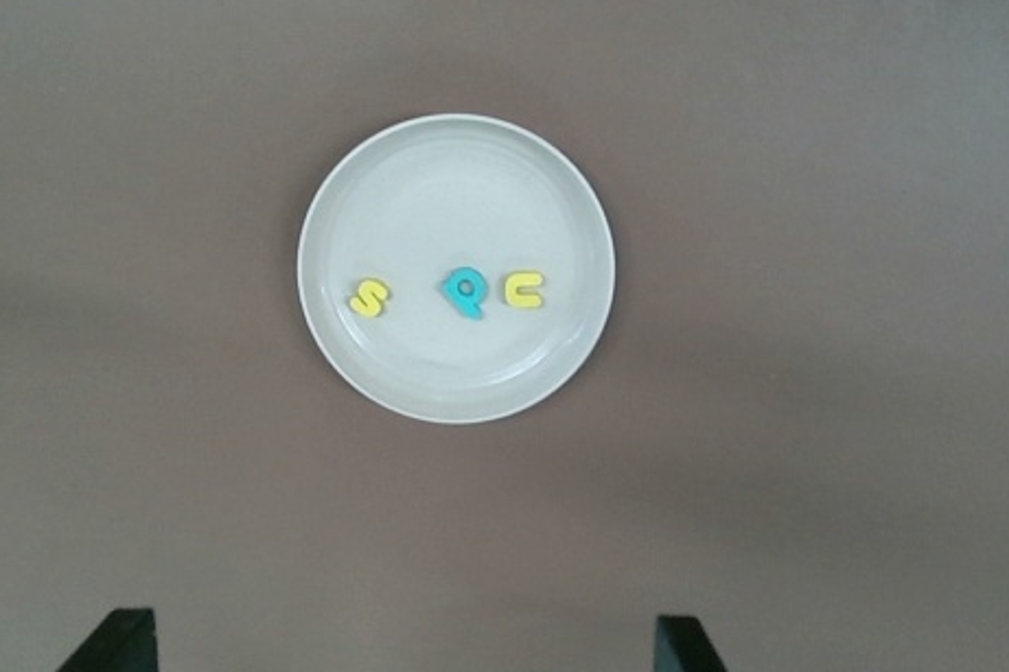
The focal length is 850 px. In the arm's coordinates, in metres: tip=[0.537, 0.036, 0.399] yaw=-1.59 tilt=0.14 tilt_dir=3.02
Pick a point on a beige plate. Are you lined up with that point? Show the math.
Beige plate: pixel (458, 265)
Spot straight below the gripper: (455, 261)
Error right in the picture ≈ 0.002 m
Error up in the picture ≈ -0.003 m
Picture right, in the arm's axes = (cos(yaw), sin(yaw)) = (cos(-1.59), sin(-1.59)) = (-0.019, -1.000)
Picture up, in the arm's axes = (-sin(yaw), cos(yaw)) = (1.000, -0.019)
Move = error right × picture right + error up × picture up = 0.002 × (-0.019, -1.000) + (-0.003) × (1.000, -0.019) = (-0.003, -0.002) m
Goal = tip + move = (0.537, 0.036) + (-0.003, -0.002) = (0.534, 0.034) m
Length of the move = √((-0.003)² + (-0.002)²) = 0.004 m
Lined up (within 0.02 m)? 0.004 < 0.02, so yes
